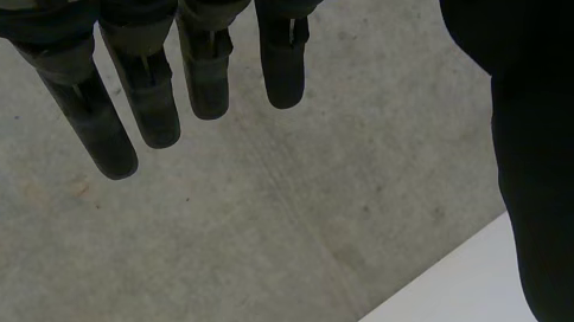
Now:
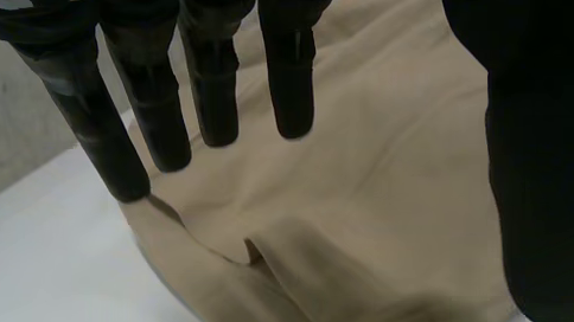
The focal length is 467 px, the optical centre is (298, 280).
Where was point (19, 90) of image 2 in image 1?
out of view
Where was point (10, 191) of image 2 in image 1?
out of view
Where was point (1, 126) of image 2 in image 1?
out of view
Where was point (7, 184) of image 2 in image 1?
out of view
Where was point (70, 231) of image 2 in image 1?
out of view
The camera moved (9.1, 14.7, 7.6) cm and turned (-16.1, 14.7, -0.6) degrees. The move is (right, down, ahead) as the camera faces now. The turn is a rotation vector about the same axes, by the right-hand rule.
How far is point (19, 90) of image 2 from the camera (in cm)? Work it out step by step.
In image 1: out of view, so can't triangulate
Depth by eye: about 61.4 cm
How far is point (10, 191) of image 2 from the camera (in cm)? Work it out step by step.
In image 1: out of view, so can't triangulate
Depth by eye: about 61.8 cm
